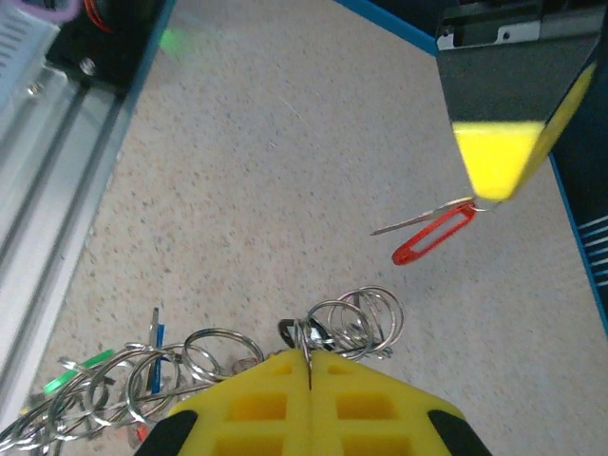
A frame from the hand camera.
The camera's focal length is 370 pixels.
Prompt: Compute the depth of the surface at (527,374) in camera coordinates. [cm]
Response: I'd estimate 44.8 cm.

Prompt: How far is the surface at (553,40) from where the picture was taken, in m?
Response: 0.138 m or so.

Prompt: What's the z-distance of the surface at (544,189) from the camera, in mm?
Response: Its depth is about 660 mm.

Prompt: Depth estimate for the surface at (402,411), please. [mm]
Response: About 64 mm from the camera.

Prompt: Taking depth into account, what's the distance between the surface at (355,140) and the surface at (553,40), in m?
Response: They're about 0.346 m apart.

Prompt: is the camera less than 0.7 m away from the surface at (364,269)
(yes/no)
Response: yes

